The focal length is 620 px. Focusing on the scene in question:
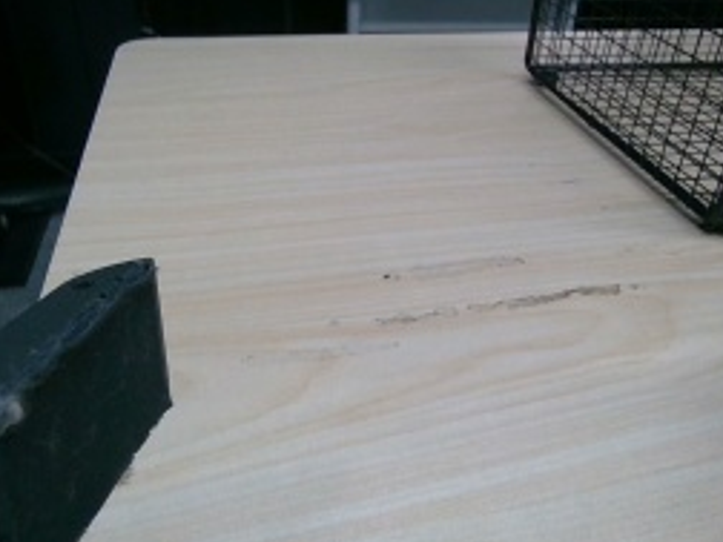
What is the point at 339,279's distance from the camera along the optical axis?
0.231 metres

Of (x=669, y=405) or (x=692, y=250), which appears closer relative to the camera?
(x=669, y=405)

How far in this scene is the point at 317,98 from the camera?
374 millimetres

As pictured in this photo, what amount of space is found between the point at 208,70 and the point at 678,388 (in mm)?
338

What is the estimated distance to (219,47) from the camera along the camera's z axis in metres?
0.448

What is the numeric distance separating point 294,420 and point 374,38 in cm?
37.3

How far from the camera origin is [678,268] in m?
0.242

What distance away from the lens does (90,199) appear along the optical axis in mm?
275

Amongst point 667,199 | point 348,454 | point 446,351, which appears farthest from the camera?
point 667,199

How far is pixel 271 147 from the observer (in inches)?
12.49

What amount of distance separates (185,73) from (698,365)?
341 millimetres

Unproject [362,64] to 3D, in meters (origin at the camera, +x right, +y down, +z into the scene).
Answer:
(0.001, -0.144, 0.428)

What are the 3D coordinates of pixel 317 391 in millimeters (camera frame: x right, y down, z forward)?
(-13, 35, 187)

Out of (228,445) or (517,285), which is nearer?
(228,445)

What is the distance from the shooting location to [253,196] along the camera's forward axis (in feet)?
0.914

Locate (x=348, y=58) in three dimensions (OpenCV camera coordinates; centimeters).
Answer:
(-0.9, -15.0, 43.4)

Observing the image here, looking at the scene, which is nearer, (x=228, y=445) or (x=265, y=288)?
(x=228, y=445)

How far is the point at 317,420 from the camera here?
179 mm

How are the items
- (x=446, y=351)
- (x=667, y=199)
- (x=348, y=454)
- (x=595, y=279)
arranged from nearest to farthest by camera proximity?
(x=348, y=454)
(x=446, y=351)
(x=595, y=279)
(x=667, y=199)

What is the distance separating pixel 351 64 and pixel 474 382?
0.298 m

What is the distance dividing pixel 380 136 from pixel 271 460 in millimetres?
209

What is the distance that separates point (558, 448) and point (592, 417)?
0.017m

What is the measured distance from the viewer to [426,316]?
0.706 feet
